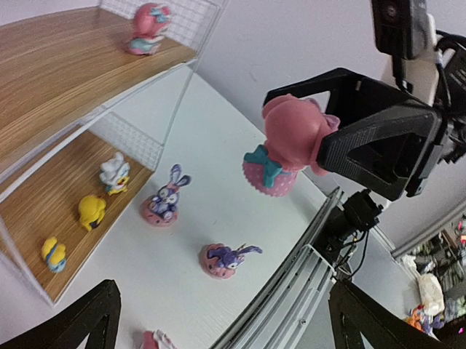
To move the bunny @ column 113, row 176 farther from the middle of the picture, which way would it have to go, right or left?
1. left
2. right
1. left
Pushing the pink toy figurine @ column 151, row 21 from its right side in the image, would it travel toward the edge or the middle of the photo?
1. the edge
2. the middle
1. the edge
